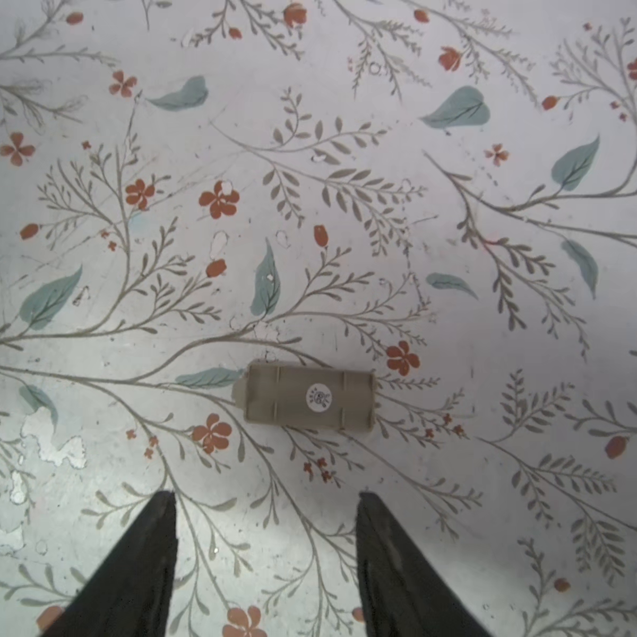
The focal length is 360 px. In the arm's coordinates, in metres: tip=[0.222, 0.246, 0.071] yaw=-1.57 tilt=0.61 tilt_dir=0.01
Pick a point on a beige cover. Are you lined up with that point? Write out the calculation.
Beige cover: pixel (308, 398)
Going straight down, the gripper lands at: (262, 456)
Offset right in the image ≈ 0.020 m
Offset up in the image ≈ 0.023 m
Image right, in the arm's axes = (cos(yaw), sin(yaw)) = (cos(-1.57), sin(-1.57)) = (0.001, -1.000)
Image up, in the arm's axes = (-sin(yaw), cos(yaw)) = (1.000, 0.001)
Move = offset right × image right + offset up × image up = 0.020 × (0.001, -1.000) + 0.023 × (1.000, 0.001) = (0.023, -0.020) m
New position = tip + move = (0.222, 0.246) + (0.023, -0.020) = (0.245, 0.226) m
Distance to move = √(0.023² + (-0.020)²) = 0.030 m
Lined up (within 0.02 m)? 0.030 ≥ 0.02, so no
